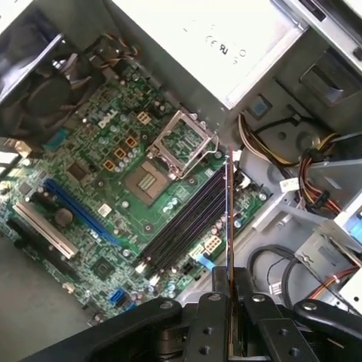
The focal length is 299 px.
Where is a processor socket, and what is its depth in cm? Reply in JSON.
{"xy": [148, 177], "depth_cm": 34.9}
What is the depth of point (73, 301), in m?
0.347
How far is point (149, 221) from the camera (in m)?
0.352
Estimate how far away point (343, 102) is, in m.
0.265
